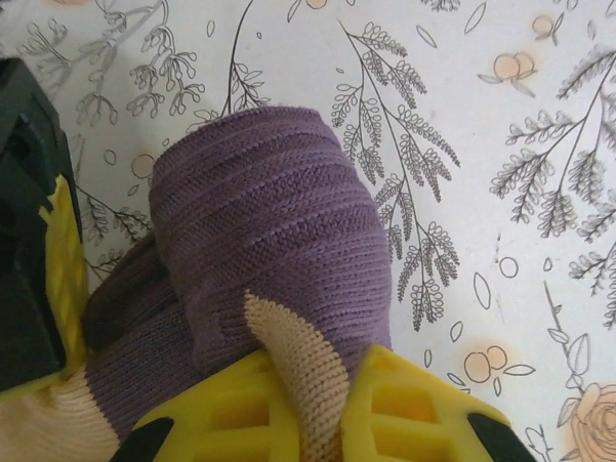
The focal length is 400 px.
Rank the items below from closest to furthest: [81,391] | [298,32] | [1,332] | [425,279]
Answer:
1. [1,332]
2. [81,391]
3. [425,279]
4. [298,32]

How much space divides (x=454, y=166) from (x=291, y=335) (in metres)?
0.087

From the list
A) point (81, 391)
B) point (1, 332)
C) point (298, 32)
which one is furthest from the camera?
point (298, 32)

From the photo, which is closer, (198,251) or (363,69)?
(198,251)

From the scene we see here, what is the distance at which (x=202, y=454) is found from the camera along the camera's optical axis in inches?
2.27

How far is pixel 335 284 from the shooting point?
7.7 cm

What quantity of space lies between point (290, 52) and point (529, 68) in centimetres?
8.4

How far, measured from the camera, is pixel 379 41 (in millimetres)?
142

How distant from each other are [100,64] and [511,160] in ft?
0.510

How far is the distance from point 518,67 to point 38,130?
0.473ft

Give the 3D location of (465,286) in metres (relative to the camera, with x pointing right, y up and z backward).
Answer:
(0.050, -0.017, -0.125)

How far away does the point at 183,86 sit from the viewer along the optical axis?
148mm

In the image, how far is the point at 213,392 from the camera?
0.233 ft

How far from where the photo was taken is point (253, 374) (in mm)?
76

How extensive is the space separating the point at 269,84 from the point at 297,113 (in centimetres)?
6.1

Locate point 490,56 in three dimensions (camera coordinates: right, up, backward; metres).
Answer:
(0.064, 0.061, -0.137)

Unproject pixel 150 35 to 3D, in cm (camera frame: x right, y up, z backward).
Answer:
(-6.1, 7.6, -15.4)

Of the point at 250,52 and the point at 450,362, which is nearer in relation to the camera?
the point at 450,362

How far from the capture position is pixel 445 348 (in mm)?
122

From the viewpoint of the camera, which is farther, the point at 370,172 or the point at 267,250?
the point at 370,172

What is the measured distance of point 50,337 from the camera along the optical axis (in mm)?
85

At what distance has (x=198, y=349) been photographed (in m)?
0.089

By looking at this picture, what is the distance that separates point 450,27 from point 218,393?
14.0 cm
